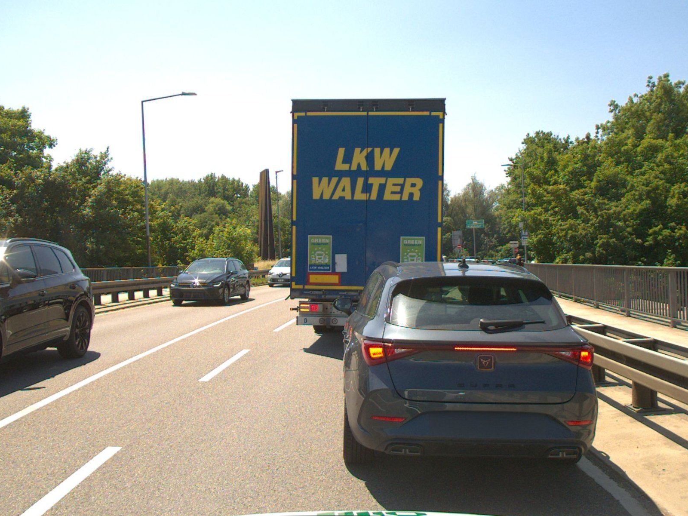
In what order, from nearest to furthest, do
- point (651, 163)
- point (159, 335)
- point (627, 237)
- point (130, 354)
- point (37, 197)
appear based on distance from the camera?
point (130, 354) → point (159, 335) → point (37, 197) → point (627, 237) → point (651, 163)

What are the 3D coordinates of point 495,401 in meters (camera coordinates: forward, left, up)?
(4.15, -0.90, -0.81)

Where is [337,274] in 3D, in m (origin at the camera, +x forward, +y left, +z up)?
(11.69, 0.11, -0.26)

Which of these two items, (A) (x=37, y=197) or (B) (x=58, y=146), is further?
(B) (x=58, y=146)

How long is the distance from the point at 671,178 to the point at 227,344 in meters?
47.8

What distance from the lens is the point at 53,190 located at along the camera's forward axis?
98.2 ft

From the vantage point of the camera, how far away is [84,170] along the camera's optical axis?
113ft

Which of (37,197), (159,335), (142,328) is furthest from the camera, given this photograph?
(37,197)

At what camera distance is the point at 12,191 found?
3307 centimetres

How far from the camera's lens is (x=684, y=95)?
63005mm

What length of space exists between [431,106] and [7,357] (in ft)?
23.8

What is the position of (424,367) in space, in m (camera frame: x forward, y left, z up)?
(4.32, -0.50, -0.65)

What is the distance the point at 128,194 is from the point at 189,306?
14867mm

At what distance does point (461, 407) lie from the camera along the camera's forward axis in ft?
13.6

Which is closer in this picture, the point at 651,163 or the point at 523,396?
the point at 523,396

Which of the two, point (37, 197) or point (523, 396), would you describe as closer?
point (523, 396)

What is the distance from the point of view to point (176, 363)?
993cm

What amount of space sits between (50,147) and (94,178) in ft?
8.88

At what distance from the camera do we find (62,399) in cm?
746

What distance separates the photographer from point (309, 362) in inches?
401

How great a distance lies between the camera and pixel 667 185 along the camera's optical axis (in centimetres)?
4591

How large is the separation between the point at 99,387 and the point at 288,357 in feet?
11.0

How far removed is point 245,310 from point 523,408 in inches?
636
